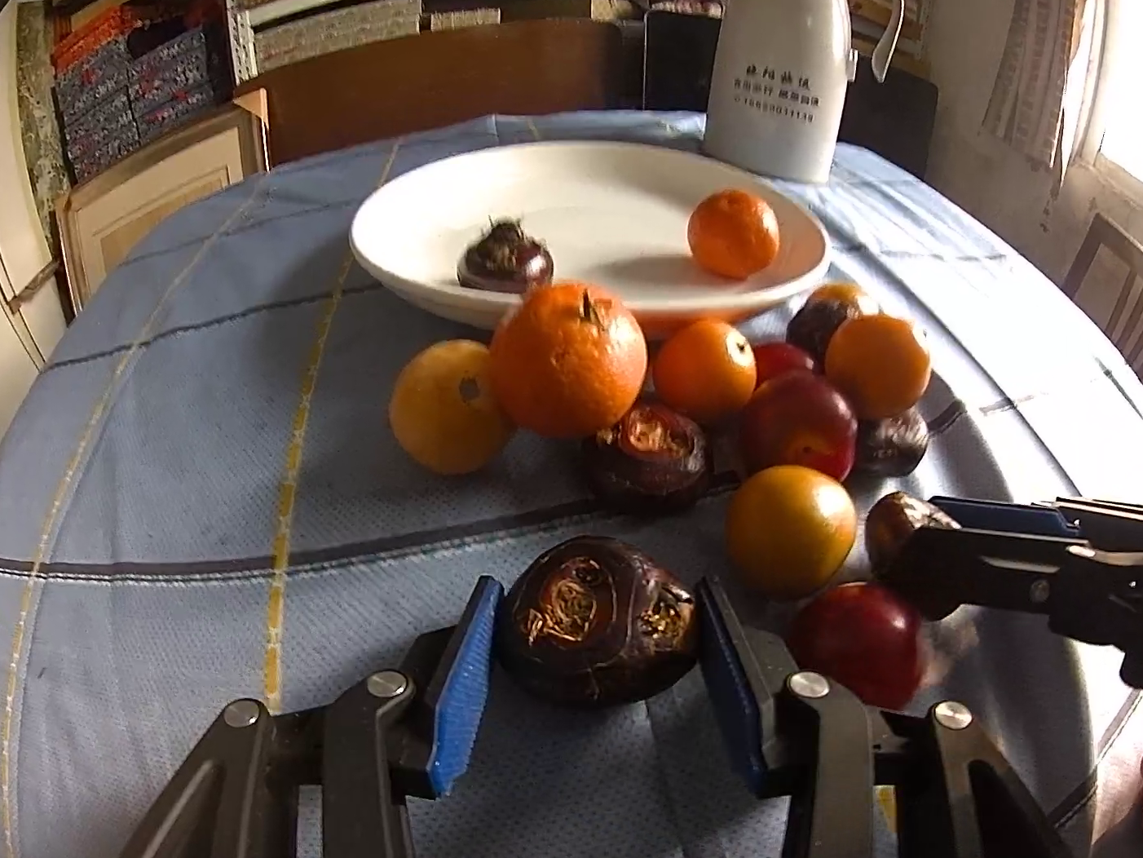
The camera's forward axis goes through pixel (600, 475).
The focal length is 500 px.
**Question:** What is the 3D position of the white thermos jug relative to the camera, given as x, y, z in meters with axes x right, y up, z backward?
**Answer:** 0.173, 0.368, -0.318

